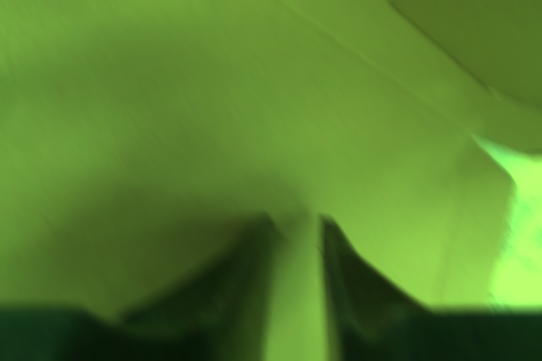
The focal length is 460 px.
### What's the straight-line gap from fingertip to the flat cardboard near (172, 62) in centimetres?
6.4 cm

